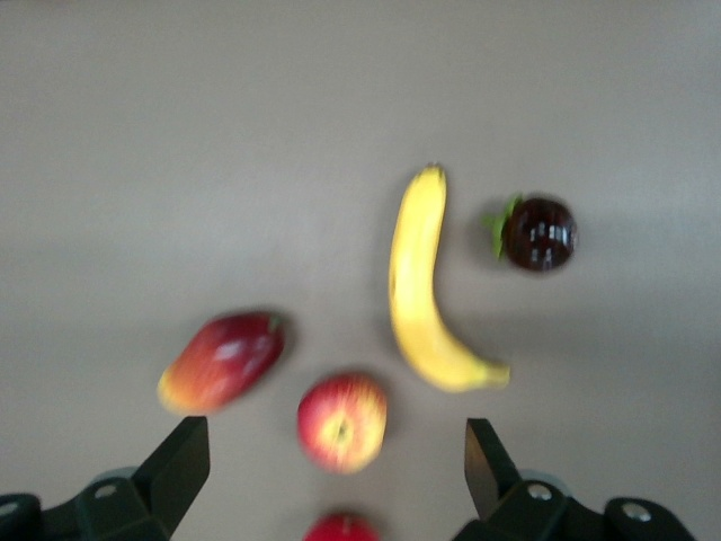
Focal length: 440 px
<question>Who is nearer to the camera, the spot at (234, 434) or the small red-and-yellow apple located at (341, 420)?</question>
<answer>the small red-and-yellow apple located at (341, 420)</answer>
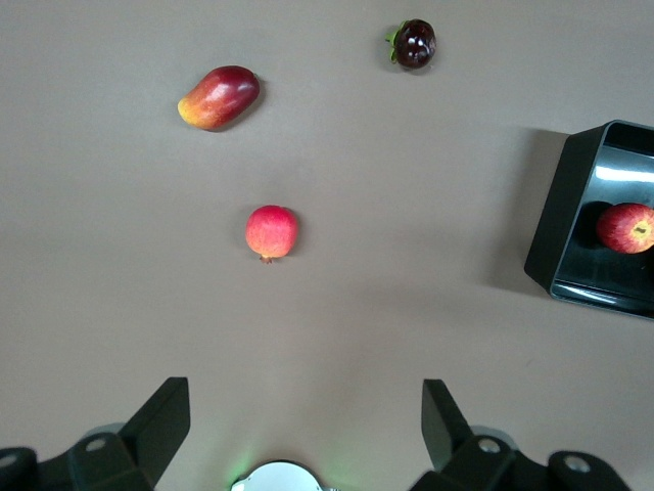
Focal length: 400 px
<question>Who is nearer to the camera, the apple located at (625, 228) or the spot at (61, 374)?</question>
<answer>the apple located at (625, 228)</answer>
